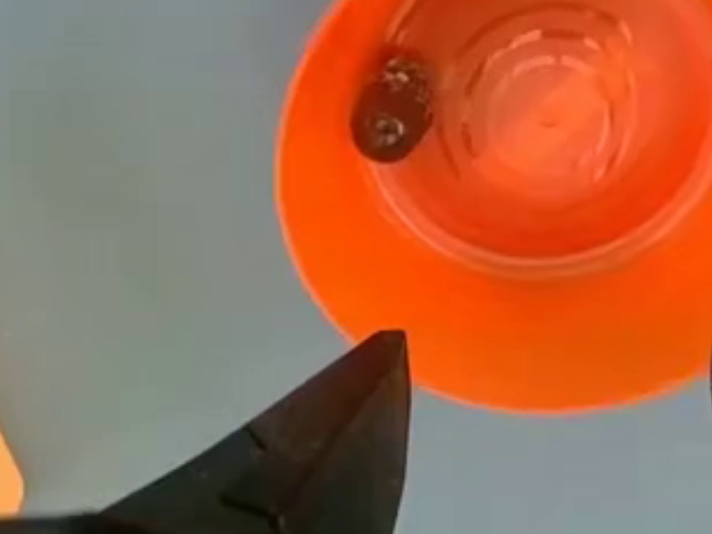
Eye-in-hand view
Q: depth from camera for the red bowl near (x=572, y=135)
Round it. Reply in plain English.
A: The range from the camera to the red bowl near (x=572, y=135) is 7 in.
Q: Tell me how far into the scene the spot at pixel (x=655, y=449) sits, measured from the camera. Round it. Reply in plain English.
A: The image puts the spot at pixel (x=655, y=449) at a depth of 9 in.
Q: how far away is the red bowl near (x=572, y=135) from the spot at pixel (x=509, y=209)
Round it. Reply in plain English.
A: Going straight from the spot at pixel (x=509, y=209) to the red bowl near (x=572, y=135) covers 1 in.
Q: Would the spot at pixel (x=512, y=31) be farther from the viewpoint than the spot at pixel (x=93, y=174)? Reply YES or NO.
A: NO
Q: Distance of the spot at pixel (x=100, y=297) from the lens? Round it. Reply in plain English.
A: The range from the camera to the spot at pixel (x=100, y=297) is 9 in.
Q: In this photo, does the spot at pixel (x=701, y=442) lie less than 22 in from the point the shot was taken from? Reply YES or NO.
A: YES
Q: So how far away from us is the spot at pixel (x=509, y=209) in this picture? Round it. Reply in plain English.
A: The spot at pixel (x=509, y=209) appears at a camera distance of 8 in.
